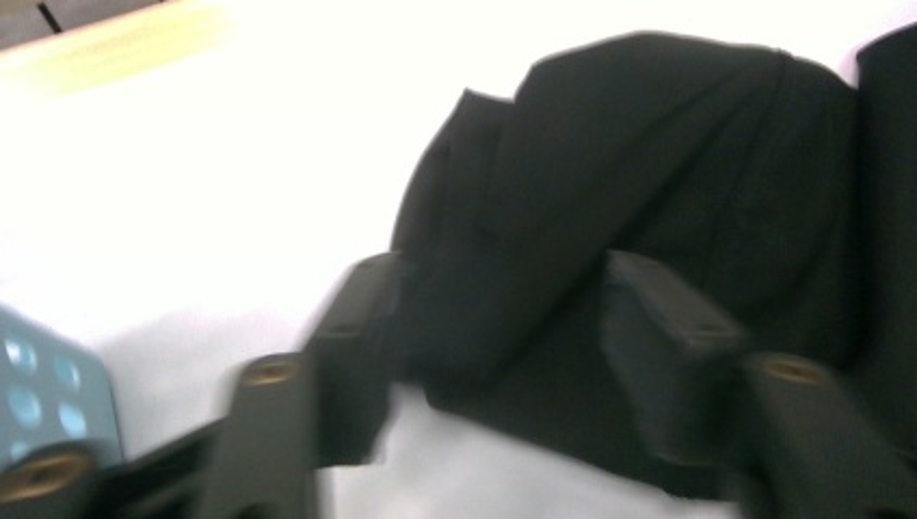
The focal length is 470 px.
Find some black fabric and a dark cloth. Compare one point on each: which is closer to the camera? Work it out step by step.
Black fabric: at (887, 366), depth ≈ 13.9 cm
Dark cloth: at (662, 150), depth ≈ 17.7 cm
Compare the depths: 13.9 < 17.7
Answer: black fabric
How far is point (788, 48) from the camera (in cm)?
23.6
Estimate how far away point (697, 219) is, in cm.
17.0
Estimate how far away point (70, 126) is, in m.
0.216
